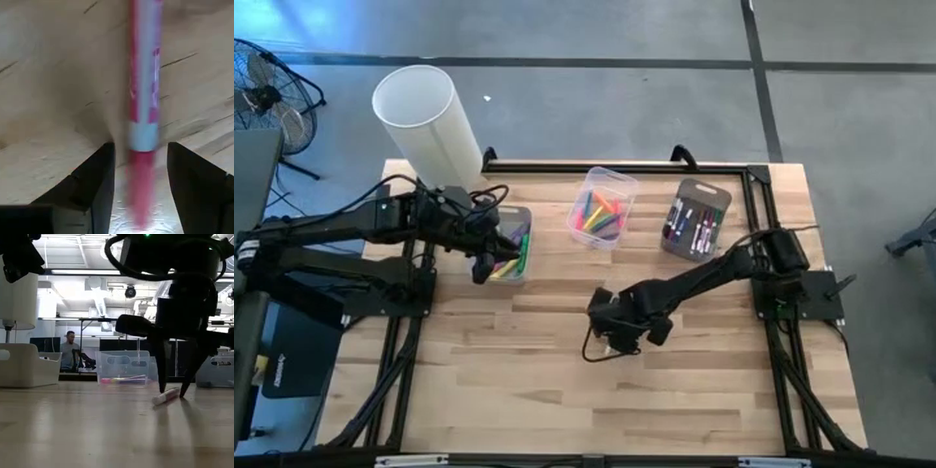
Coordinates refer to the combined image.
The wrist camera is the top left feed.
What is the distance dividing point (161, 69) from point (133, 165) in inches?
1.87

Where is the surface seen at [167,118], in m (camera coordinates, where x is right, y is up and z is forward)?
(0.023, -0.001, 0.114)

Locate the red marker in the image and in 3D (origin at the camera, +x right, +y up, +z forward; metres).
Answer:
[143, 72], at (0.011, 0.018, 0.098)

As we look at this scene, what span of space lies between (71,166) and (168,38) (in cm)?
7.1

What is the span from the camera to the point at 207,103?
0.115 metres

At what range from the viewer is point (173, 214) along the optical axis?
0.140 meters

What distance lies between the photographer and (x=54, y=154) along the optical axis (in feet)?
0.358

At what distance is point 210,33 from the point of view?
0.335ft

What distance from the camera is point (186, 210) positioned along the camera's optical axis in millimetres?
82

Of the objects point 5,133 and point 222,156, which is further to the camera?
point 222,156

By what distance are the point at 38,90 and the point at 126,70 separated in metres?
0.036

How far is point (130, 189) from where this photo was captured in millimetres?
126

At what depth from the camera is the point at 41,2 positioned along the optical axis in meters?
0.084

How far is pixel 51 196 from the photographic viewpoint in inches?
2.47

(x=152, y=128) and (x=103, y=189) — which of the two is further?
(x=152, y=128)

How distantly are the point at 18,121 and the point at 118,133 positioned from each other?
0.141 feet

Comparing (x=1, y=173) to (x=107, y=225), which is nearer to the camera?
(x=107, y=225)

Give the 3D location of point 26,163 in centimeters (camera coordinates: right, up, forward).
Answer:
(-4.0, -2.0, 10.8)
